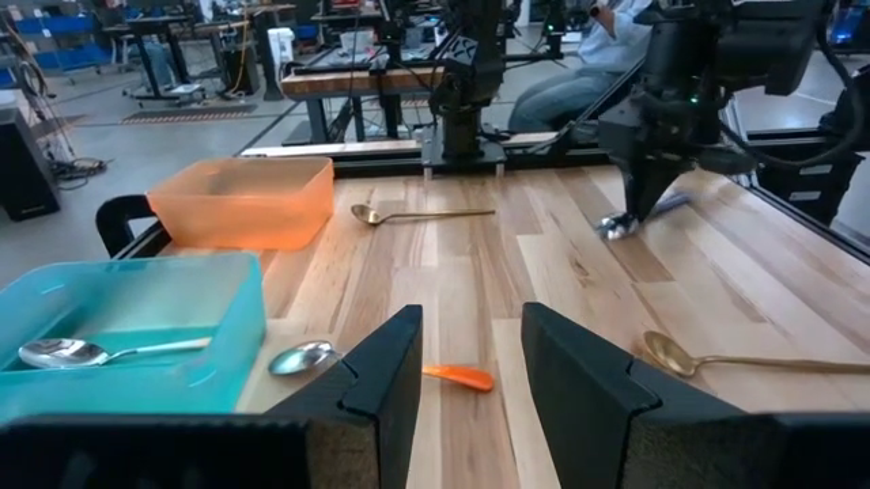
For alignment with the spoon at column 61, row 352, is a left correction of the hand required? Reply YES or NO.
YES.
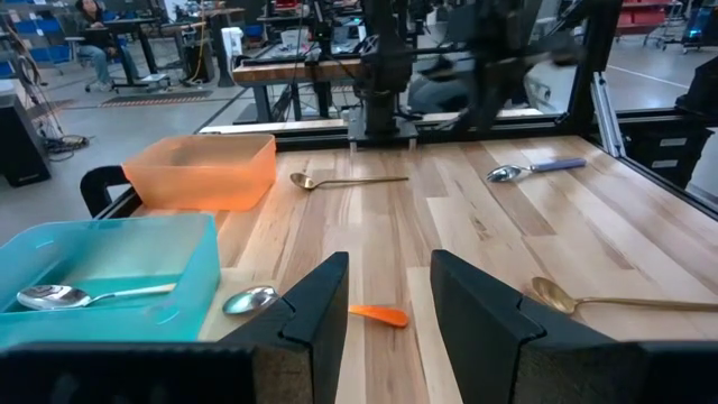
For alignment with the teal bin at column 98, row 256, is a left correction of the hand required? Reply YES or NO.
YES.
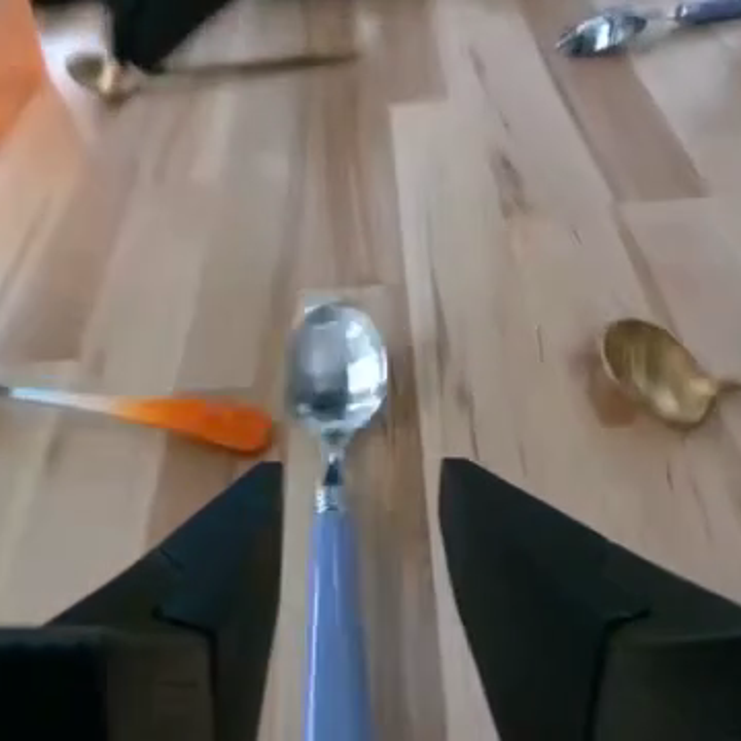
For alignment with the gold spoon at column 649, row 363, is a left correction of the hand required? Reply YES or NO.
NO.
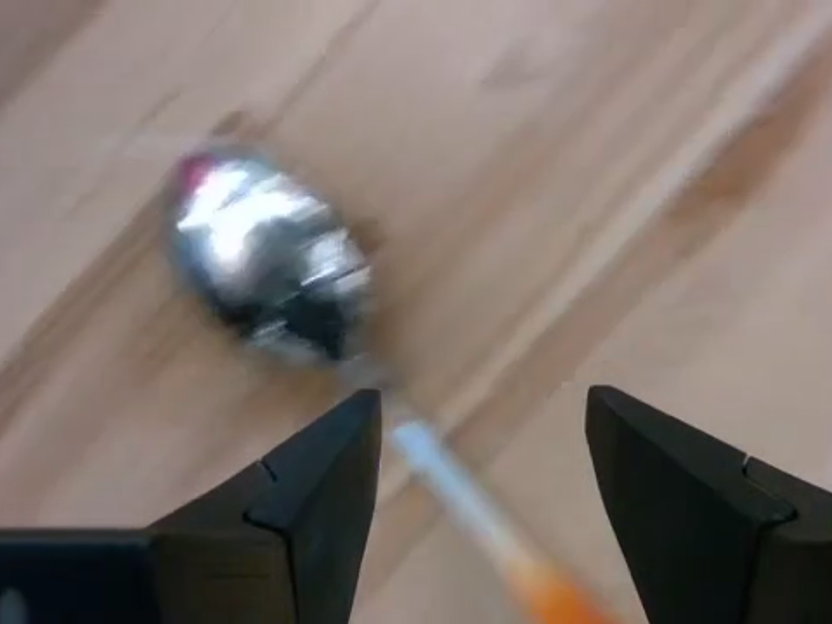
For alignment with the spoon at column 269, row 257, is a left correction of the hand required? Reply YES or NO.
YES.
